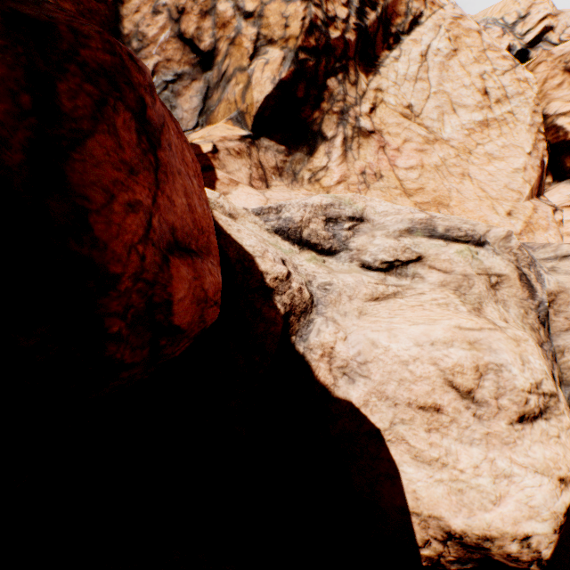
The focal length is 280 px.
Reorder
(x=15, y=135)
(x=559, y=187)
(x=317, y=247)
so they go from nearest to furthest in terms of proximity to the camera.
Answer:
(x=15, y=135) < (x=317, y=247) < (x=559, y=187)

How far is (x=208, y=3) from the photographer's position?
507 inches

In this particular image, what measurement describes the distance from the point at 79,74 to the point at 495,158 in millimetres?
16401

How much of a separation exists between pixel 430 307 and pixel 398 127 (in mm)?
11660

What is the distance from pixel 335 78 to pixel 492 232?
35.3 ft

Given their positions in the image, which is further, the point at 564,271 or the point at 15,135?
the point at 564,271

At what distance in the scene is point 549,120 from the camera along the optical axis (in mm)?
15641

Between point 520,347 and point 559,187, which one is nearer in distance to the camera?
point 520,347

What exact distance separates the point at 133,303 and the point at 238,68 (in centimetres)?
1370

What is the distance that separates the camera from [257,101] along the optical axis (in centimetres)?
1180

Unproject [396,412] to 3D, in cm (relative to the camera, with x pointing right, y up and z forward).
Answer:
(162, -186, 414)

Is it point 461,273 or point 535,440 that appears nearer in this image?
point 535,440

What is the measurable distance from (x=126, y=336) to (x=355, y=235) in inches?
205

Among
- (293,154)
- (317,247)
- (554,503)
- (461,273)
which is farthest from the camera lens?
(293,154)

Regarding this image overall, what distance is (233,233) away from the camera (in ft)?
18.3

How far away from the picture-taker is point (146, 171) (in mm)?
2387

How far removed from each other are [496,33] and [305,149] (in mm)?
17645

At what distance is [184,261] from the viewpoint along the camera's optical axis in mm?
2770

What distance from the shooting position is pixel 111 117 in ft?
7.01

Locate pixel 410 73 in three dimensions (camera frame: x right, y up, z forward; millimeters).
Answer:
(6294, 10640, 14336)

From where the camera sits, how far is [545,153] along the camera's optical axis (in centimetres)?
1445

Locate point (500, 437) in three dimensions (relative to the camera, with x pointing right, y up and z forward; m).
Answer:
(2.69, -1.90, 3.55)

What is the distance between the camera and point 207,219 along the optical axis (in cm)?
383
